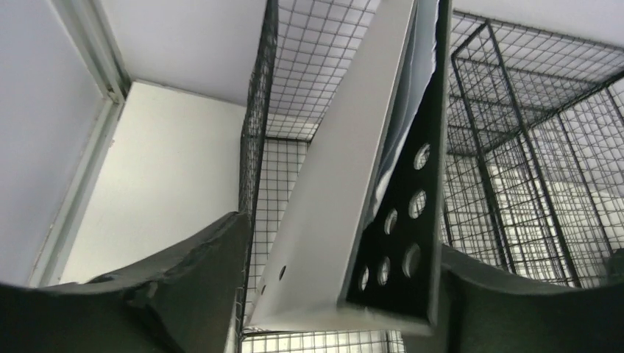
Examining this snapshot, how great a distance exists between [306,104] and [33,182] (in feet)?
1.040

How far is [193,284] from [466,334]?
0.068 m

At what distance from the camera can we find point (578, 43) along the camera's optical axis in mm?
318

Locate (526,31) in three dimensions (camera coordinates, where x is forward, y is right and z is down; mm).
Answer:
(306, 204, -143)

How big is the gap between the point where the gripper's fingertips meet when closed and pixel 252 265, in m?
0.261

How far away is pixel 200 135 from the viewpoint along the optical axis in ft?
1.389

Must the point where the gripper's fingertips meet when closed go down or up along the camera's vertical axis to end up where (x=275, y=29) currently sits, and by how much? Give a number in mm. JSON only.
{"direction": "up", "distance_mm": 113}

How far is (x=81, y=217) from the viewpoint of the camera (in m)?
0.356

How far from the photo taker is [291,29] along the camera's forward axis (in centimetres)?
32.1

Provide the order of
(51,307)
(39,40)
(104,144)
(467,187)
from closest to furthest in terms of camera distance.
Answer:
(51,307) → (39,40) → (104,144) → (467,187)

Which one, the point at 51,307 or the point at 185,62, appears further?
the point at 185,62

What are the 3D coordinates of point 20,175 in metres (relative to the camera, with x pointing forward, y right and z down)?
(0.303, -0.285, -0.004)

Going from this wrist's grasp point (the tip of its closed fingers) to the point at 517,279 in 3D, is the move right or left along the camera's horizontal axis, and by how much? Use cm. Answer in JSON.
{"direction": "right", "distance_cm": 4.7}

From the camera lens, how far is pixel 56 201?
1.185 feet

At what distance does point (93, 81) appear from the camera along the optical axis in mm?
393

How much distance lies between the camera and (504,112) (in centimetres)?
42.8

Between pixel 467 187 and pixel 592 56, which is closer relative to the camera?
pixel 592 56

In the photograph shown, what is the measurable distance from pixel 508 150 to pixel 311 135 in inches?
12.17

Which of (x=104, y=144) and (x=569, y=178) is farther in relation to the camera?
(x=569, y=178)

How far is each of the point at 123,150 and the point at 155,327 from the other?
38.9 centimetres

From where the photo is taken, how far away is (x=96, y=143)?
39.8cm

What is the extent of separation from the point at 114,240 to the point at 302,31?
0.307 m

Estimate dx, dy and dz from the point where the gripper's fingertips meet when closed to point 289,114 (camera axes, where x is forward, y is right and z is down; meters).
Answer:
(0.308, -0.037, -0.112)

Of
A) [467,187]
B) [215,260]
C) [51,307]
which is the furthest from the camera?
[467,187]

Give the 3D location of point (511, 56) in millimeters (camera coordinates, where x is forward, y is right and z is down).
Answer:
(337, 208, -131)

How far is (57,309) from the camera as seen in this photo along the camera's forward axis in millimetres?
45

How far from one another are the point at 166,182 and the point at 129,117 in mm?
98
